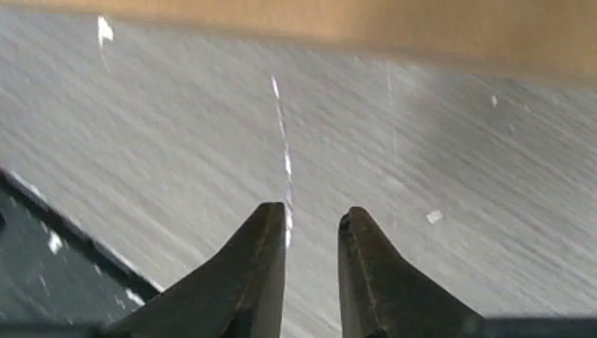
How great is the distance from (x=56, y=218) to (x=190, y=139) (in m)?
0.098

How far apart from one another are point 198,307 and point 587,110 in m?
0.228

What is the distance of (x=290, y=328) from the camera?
1.067 feet

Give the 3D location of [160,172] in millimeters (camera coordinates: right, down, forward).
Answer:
(-70, 2, 337)

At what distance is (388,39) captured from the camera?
0.114m

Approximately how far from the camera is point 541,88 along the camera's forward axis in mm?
271

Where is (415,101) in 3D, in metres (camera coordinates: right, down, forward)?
(0.053, -0.030, 0.290)

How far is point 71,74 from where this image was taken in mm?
347

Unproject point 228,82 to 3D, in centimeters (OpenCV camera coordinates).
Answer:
(-3.4, -4.2, 31.8)

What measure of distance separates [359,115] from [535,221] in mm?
90

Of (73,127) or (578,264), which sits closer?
(578,264)

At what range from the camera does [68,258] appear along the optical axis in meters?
0.362

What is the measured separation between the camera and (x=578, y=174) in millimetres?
272

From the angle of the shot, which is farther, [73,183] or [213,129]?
[73,183]

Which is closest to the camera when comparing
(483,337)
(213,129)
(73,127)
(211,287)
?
(483,337)

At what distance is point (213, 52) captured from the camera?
31.8 centimetres

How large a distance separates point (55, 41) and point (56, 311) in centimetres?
14.8

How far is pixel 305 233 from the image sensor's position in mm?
316

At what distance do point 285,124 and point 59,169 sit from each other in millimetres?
133

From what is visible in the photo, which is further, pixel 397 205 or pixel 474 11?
pixel 397 205

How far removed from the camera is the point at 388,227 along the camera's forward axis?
0.991ft

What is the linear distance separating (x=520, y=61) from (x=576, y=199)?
186mm

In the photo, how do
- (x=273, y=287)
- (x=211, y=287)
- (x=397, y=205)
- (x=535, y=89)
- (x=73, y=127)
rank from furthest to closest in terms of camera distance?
(x=73, y=127), (x=397, y=205), (x=535, y=89), (x=273, y=287), (x=211, y=287)
